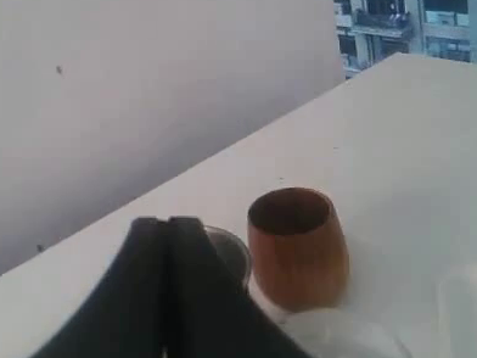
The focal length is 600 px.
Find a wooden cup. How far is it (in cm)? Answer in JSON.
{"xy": [278, 251], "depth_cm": 44.7}
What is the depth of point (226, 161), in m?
0.75
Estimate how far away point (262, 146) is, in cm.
76.2
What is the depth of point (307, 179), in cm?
66.8
